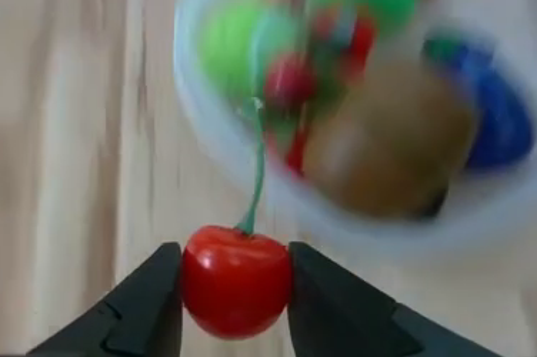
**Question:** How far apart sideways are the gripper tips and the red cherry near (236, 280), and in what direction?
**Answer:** 3 mm to the left.

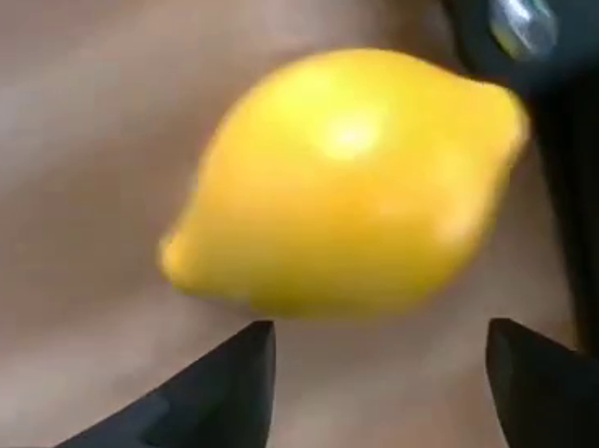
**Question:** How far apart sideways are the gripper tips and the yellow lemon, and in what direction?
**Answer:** 10 mm to the left.

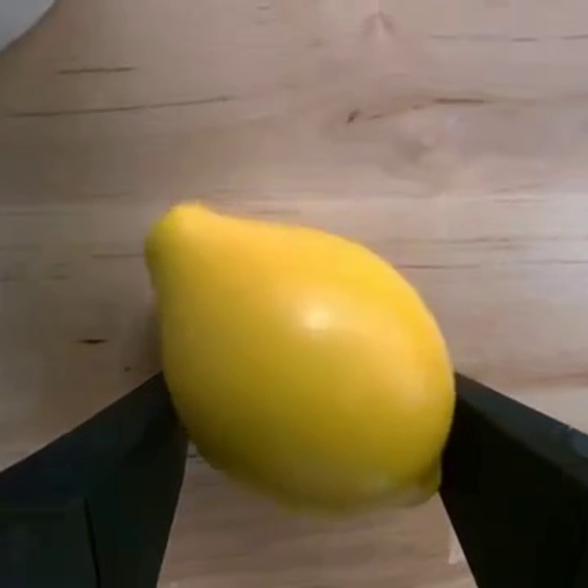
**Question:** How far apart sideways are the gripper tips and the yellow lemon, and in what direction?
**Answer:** 5 mm to the left.

